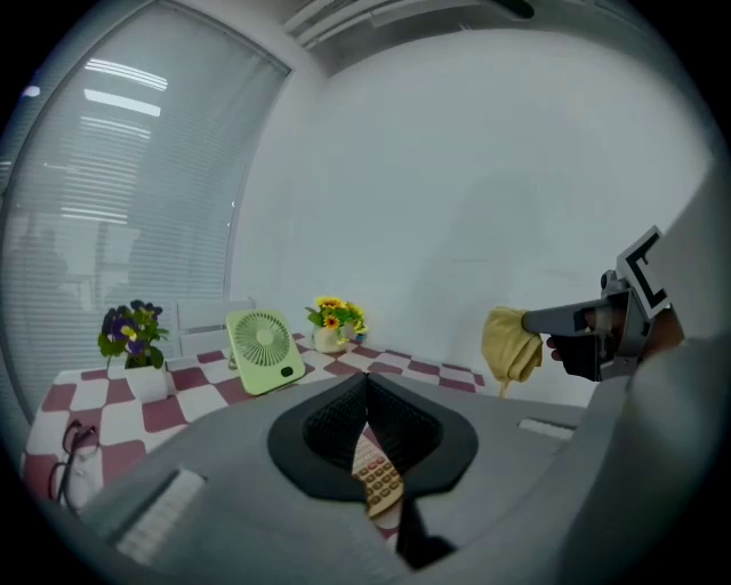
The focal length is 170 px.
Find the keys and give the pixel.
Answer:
(377, 479)

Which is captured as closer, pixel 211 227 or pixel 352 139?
pixel 211 227

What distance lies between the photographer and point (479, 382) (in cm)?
35.0

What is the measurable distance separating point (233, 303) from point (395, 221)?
0.748 m

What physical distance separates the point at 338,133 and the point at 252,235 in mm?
686

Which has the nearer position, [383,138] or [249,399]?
[249,399]

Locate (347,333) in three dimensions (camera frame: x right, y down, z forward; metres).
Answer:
(-0.052, 0.125, 0.507)

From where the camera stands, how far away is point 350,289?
0.637 meters

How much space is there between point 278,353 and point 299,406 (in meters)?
0.295

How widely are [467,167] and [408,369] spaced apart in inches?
25.16

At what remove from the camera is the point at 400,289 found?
0.543 m

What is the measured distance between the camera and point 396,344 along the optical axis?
54.3cm

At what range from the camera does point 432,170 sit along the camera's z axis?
49.0 centimetres

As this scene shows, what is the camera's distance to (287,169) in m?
0.795

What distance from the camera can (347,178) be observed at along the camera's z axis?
660mm

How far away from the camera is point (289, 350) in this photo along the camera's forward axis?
0.333 m

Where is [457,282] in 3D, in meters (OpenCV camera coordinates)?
(0.264, -0.025, 0.458)

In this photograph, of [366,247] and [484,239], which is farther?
[366,247]
